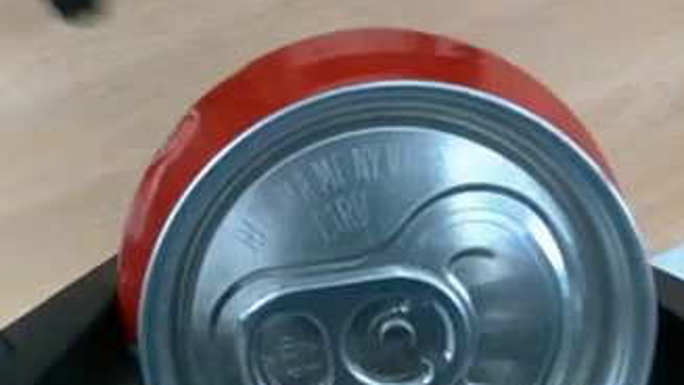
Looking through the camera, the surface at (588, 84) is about 7.9 inches away.
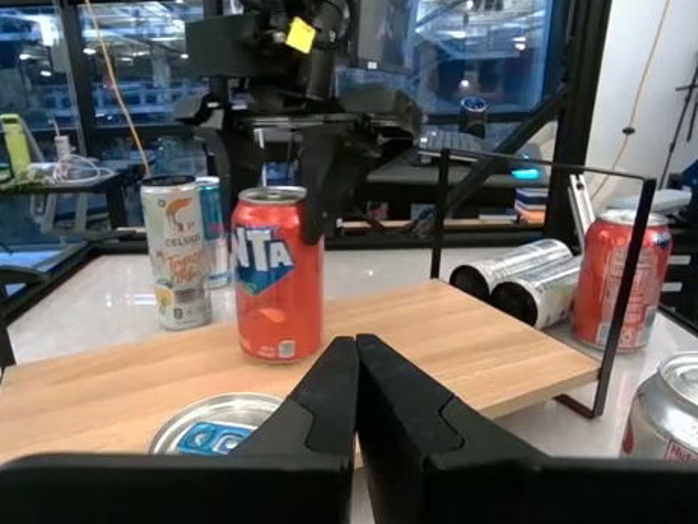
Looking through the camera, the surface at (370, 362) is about 3.5 inches away.
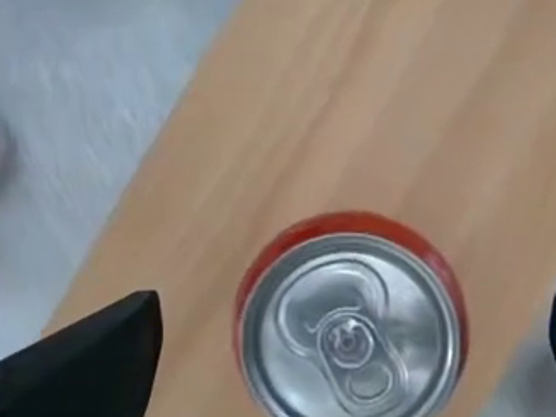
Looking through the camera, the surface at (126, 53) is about 12.5 inches away.
